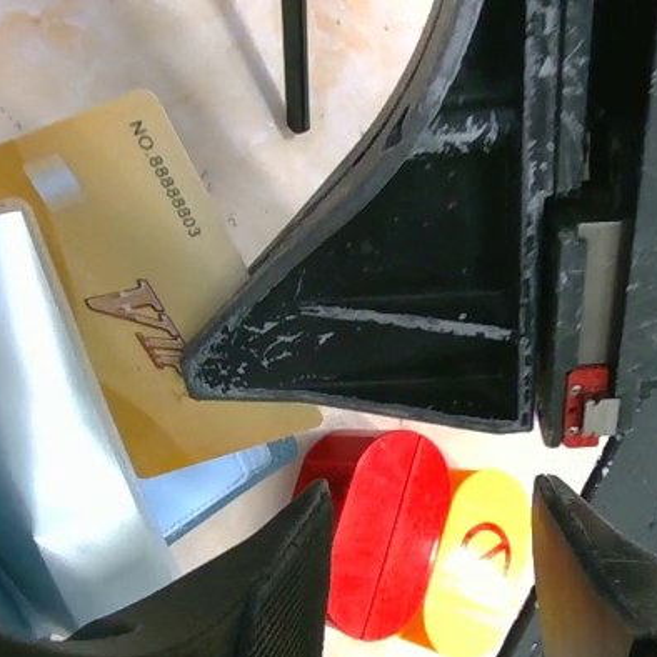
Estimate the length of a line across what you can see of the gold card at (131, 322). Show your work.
Actual size ≈ 8.2 cm
Opposite edges: (32, 131), (203, 460)
Size in pixels = √((203 - 32)² + (460 - 131)²) = 371 px
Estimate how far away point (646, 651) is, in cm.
7.0
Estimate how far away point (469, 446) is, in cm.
28.0
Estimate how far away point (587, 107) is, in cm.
12.4
